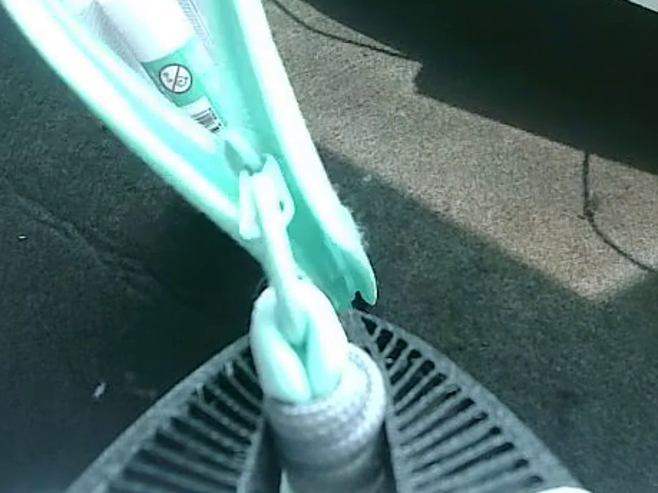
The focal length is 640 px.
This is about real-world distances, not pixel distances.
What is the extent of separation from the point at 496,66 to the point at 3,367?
299 millimetres

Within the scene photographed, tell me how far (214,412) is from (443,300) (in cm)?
22.3

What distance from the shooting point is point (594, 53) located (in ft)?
1.192

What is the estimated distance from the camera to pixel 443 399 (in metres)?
0.107

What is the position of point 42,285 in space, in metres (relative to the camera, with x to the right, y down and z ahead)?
(-0.139, 0.019, 0.330)

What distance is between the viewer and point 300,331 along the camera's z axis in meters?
0.104

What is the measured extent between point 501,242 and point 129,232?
18.9 centimetres

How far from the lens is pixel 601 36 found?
36.7 cm

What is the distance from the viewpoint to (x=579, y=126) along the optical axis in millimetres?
345

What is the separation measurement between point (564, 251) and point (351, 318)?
0.727 ft

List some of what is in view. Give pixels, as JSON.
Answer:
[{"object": "white tube", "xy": [158, 29]}, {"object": "slider", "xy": [267, 201]}]

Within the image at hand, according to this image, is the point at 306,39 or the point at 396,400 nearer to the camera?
the point at 396,400

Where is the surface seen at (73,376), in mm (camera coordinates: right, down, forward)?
(-116, 59, 310)

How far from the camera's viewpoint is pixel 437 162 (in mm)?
346

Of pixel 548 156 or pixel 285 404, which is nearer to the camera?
pixel 285 404

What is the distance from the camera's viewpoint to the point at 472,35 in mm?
377

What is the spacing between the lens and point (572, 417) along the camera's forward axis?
0.928ft

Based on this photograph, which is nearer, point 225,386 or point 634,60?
point 225,386
